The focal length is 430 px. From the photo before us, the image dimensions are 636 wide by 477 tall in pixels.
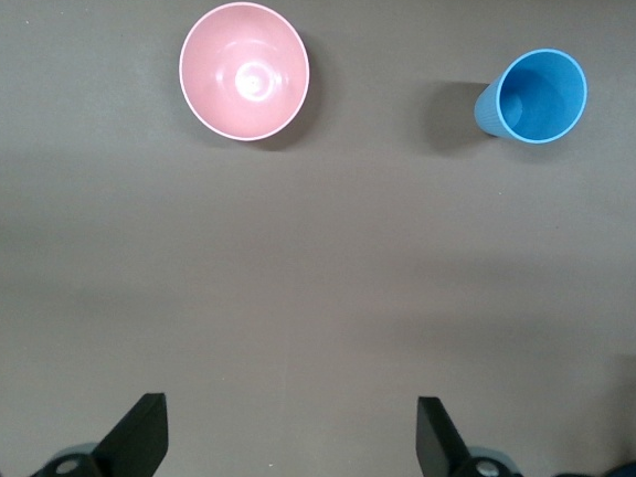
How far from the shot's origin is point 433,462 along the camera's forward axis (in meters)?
0.123

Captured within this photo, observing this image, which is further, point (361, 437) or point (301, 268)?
point (361, 437)

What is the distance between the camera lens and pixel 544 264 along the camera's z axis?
521 millimetres

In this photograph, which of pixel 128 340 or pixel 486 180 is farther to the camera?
pixel 128 340

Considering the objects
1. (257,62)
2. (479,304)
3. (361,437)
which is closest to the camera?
(257,62)

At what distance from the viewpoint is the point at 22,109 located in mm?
515

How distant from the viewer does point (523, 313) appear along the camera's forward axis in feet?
1.745

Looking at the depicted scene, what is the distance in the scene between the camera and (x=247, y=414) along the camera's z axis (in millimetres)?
571

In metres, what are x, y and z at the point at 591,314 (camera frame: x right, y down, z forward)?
(0.346, 0.096, 0.529)

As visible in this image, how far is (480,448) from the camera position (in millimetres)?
564

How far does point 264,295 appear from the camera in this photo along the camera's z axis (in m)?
0.541

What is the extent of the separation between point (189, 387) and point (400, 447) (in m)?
0.297

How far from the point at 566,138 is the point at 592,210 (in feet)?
0.304

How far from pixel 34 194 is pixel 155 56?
228 millimetres

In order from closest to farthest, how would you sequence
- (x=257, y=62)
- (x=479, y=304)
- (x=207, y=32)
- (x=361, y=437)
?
(x=207, y=32) < (x=257, y=62) < (x=479, y=304) < (x=361, y=437)

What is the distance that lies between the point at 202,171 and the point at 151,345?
238 mm

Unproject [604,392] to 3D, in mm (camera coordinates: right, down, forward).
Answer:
(377, 203, 545)

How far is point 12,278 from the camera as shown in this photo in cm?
55.1

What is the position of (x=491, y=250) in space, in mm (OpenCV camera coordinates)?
(214, 14, 520)

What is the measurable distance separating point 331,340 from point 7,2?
0.548 metres

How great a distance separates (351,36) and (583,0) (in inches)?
10.15

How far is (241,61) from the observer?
48.5 cm

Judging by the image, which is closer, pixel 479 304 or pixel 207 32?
pixel 207 32
